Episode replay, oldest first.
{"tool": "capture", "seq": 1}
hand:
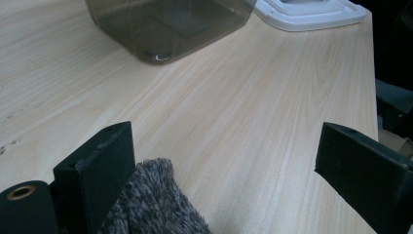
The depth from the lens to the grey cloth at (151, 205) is 11 cm.
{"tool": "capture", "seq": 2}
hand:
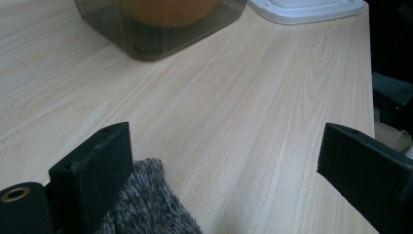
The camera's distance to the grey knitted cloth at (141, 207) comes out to 10 cm.
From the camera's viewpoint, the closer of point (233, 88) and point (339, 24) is point (233, 88).
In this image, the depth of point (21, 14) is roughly 24 cm.
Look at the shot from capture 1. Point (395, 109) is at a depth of 135 cm.
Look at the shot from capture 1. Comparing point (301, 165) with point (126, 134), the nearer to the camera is point (126, 134).
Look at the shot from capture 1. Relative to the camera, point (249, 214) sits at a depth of 15 cm.
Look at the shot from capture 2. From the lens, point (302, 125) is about 20 cm away.
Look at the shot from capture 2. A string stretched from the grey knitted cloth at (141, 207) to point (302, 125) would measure 16 cm.
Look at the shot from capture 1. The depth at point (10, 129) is 16 cm.
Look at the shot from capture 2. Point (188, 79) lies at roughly 21 cm from the camera.
